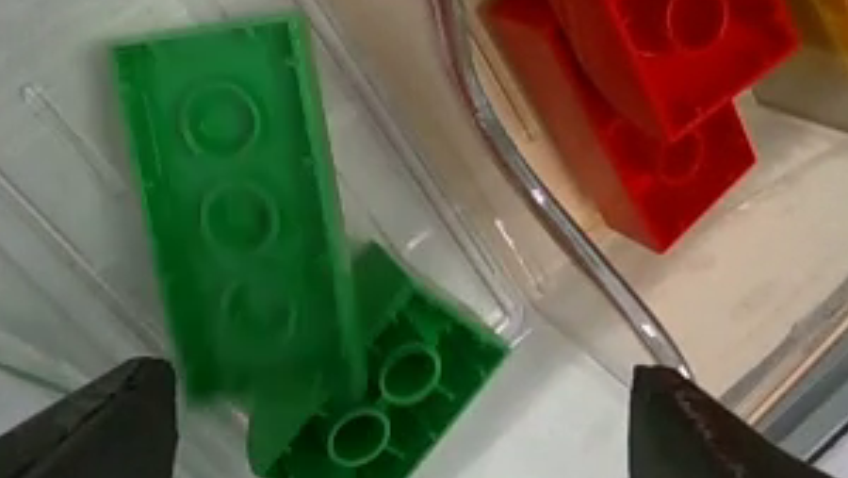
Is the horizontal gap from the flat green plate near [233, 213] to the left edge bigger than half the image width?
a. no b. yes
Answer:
a
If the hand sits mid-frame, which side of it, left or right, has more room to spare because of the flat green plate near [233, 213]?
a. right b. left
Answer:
a
